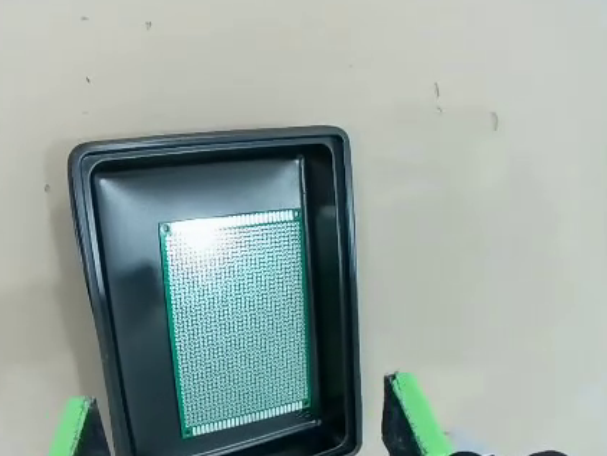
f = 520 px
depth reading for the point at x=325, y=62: 286 mm.
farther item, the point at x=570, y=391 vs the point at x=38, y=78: The point at x=570, y=391.
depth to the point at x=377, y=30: 302 mm.
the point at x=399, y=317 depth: 329 mm.
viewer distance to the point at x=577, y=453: 487 mm.
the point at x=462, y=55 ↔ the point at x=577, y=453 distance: 442 mm.
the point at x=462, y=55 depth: 339 mm.
